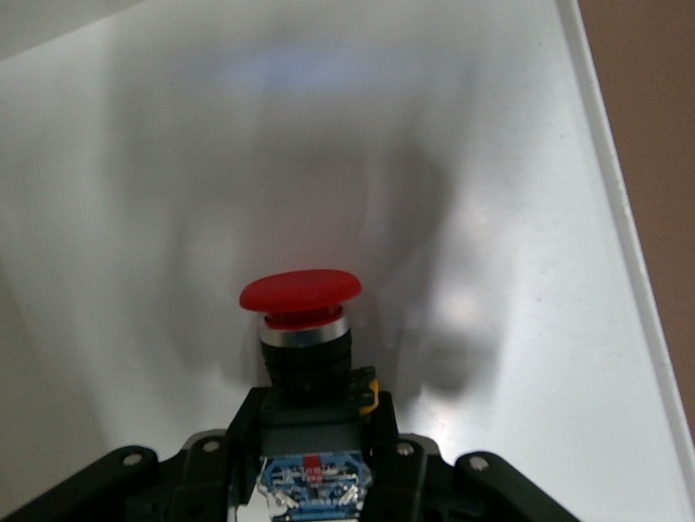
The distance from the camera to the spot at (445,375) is 6 inches.
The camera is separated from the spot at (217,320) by 6 inches.
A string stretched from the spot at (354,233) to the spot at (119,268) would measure 4 inches.
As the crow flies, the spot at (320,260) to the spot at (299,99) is 2 inches.
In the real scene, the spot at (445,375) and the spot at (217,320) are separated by 3 inches, point to point.
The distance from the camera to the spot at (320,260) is 6 inches.
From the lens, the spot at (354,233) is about 6 inches away.
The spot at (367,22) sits 6 inches from the camera.
